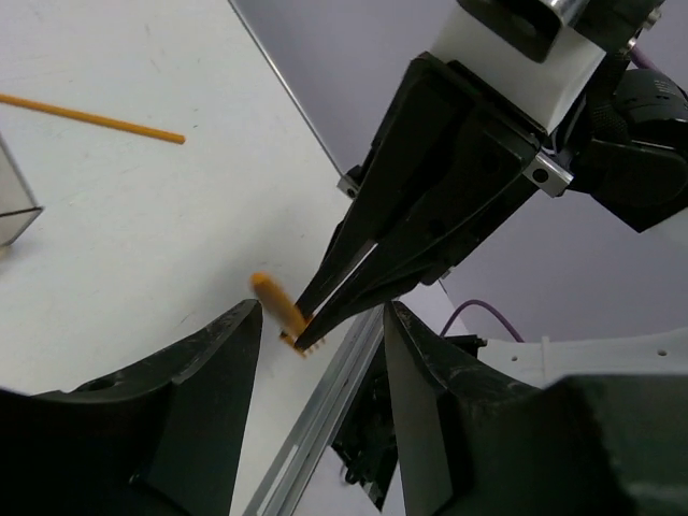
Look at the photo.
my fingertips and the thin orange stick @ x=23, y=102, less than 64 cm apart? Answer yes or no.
Yes.
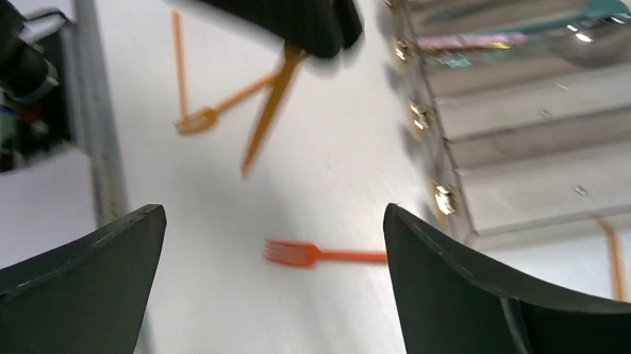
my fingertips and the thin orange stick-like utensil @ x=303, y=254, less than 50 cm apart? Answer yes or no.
Yes.
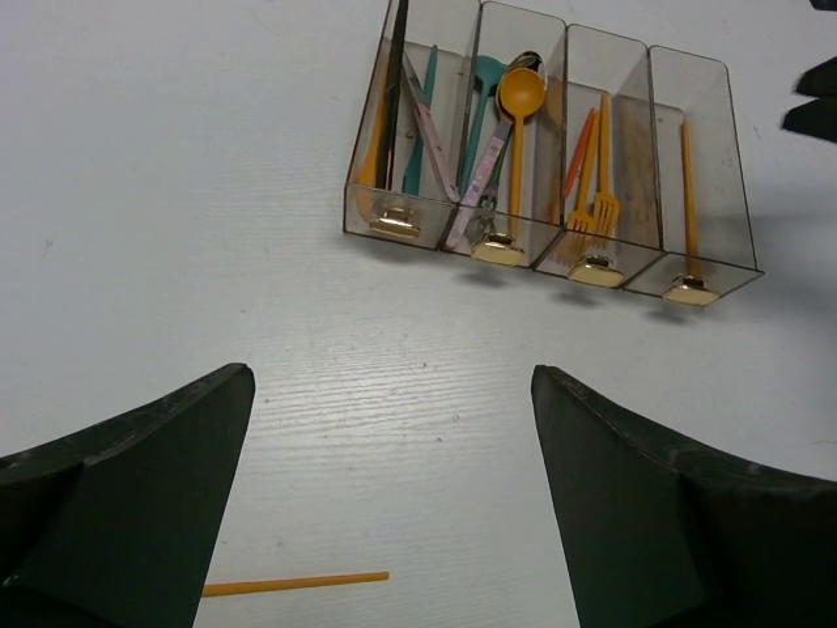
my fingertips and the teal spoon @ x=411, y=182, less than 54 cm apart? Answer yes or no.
Yes.
